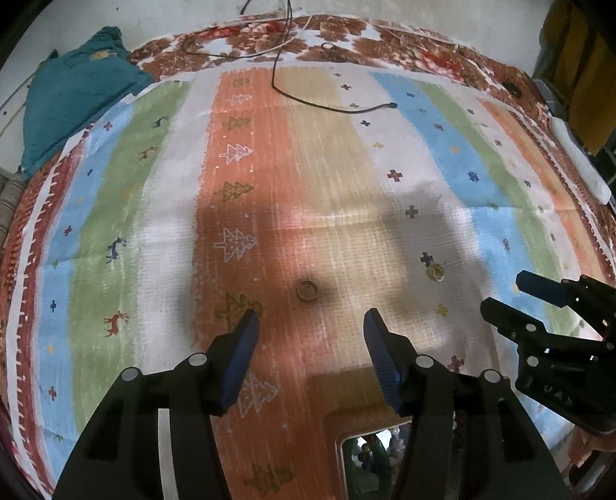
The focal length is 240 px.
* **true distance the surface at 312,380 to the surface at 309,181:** 20.6 cm
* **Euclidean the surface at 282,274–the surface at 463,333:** 19.2 cm
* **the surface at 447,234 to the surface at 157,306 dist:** 31.5 cm
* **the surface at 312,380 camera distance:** 17.7 cm
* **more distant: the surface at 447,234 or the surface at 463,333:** the surface at 447,234
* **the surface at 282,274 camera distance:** 21.8 cm
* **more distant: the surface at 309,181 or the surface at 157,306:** the surface at 309,181
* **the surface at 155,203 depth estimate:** 23.8 cm
